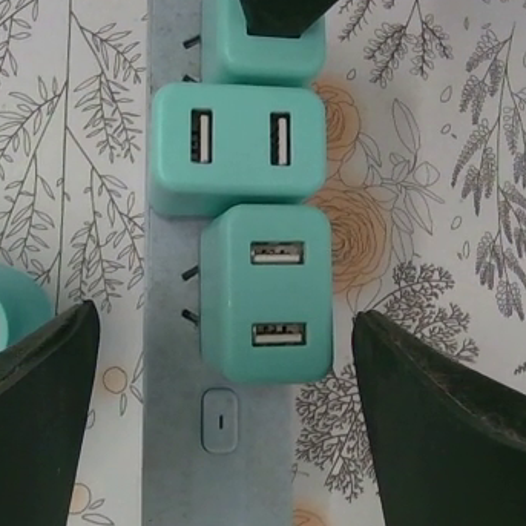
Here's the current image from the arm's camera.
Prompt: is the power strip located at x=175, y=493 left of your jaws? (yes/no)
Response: yes

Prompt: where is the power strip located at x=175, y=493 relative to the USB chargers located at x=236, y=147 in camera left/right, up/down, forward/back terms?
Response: left: 2 centimeters / down: 9 centimeters / forward: 4 centimeters

